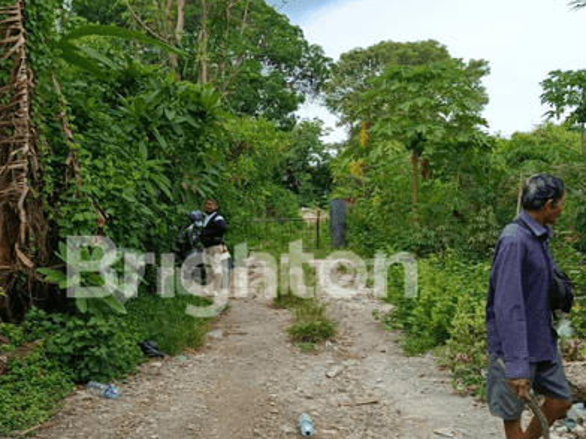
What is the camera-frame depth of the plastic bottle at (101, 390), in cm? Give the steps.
Opposite edges: (86, 387), (121, 394)
Actual size across the line of sight ~ 32.0 cm
Apparent size = sqrt((121 - 86)**2 + (394 - 387)**2) = 36 px
Focal length ~ 700 px
Depth = focal length * actual size / apparent size = 700 * 32.0 / 36 = 622.2 cm
